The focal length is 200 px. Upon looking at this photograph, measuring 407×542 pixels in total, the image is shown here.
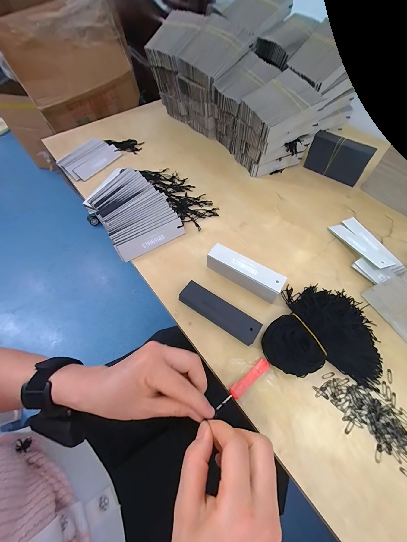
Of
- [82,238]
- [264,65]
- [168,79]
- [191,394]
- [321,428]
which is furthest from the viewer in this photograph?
[82,238]

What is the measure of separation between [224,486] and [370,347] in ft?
0.848

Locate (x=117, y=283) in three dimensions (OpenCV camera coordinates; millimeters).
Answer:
(-495, 70, 1172)

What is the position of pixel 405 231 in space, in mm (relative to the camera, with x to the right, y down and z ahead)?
(418, -83, 424)

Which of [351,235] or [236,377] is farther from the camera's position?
[351,235]

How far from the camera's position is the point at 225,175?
50.2cm

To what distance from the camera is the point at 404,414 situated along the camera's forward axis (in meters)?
0.258

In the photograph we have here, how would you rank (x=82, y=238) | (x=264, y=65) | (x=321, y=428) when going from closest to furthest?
(x=321, y=428) < (x=264, y=65) < (x=82, y=238)

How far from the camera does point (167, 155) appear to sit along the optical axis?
53.6cm

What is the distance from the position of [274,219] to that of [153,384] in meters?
0.378

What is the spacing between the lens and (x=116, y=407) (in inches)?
7.96

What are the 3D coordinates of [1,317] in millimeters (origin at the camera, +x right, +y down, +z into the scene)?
(-1063, 245, 1074)

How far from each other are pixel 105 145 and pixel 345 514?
2.504ft

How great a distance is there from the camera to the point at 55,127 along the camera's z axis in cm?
75.8

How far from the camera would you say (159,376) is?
200 mm

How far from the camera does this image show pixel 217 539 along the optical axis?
0.446ft

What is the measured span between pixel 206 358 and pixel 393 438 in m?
0.240

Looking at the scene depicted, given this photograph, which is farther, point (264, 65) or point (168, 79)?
point (168, 79)

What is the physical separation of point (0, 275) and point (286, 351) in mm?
1876

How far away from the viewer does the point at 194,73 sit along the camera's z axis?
1.449 feet

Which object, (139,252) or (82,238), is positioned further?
(82,238)

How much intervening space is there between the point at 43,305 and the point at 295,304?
1292 mm

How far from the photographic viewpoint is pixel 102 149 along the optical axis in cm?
50.9
